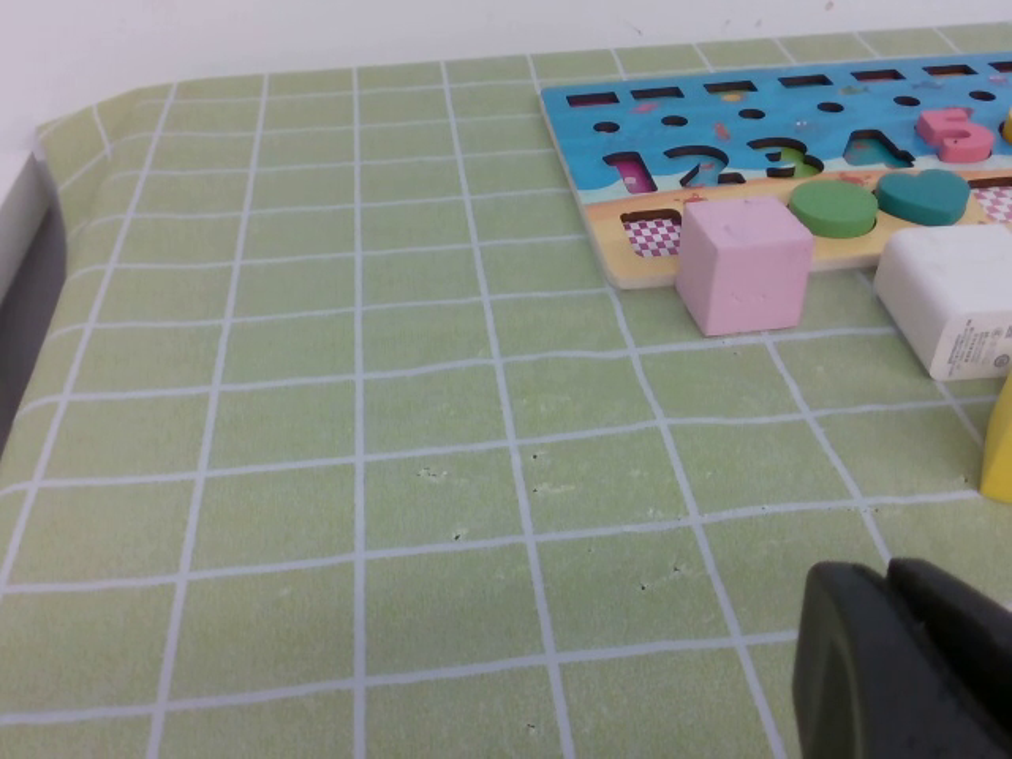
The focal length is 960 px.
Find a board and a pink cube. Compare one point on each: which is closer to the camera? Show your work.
Board: at (644, 146), depth ≈ 45.5 cm
Pink cube: at (747, 252), depth ≈ 32.6 cm
Depths: 32.6 < 45.5
Answer: pink cube
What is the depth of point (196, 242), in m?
0.395
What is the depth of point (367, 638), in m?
0.248
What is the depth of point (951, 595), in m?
0.101
